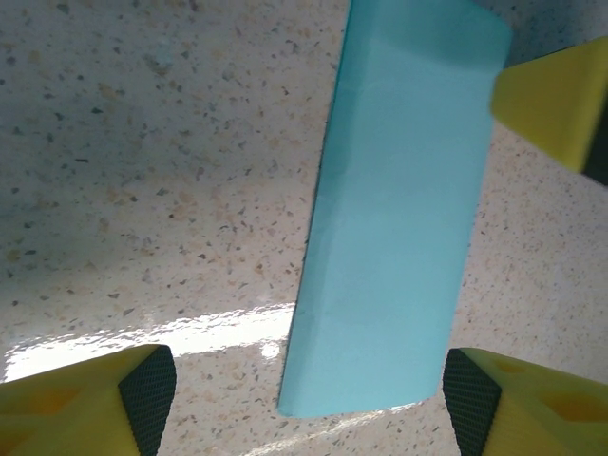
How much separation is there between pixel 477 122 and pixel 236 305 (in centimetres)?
14.7

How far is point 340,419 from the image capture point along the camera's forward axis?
18.6 cm

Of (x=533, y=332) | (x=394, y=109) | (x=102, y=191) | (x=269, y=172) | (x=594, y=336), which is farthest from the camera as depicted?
(x=594, y=336)

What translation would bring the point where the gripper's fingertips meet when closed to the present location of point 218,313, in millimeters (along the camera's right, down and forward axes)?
(-34, -1, 47)

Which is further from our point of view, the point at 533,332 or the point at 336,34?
the point at 533,332

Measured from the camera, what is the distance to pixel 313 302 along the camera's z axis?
16.1 centimetres

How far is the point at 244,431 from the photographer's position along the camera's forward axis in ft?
0.521

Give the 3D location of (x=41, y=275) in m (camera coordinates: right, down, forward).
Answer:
(-0.079, 0.015, 0.110)

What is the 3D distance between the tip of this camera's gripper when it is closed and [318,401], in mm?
96

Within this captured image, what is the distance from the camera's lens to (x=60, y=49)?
0.100m

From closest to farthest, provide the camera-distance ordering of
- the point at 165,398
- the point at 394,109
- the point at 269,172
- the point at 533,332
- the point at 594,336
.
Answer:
the point at 165,398 < the point at 269,172 < the point at 394,109 < the point at 533,332 < the point at 594,336

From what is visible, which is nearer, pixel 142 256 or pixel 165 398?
pixel 165 398

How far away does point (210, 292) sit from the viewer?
0.137 m

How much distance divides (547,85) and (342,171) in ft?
0.243

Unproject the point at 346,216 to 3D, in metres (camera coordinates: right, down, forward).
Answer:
(0.018, -0.005, 0.159)

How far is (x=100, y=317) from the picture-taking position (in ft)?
0.395

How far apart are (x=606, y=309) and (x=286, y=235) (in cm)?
32.1

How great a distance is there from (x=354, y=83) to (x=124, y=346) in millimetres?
129

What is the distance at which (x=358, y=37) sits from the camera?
14.2cm

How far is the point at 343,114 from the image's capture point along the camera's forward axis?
147mm

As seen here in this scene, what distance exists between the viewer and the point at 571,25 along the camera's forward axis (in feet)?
0.672

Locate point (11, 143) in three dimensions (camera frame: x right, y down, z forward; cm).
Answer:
(-8.0, -2.3, 10.0)

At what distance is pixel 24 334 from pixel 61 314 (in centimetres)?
1.1

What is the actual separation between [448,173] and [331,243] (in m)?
0.073

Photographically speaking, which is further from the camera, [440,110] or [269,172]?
[440,110]

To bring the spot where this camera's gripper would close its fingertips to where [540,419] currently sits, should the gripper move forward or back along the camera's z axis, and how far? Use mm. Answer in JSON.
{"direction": "back", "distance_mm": 36}

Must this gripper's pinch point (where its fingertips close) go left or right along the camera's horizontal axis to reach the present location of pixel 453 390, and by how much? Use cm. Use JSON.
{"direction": "right", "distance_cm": 3.4}
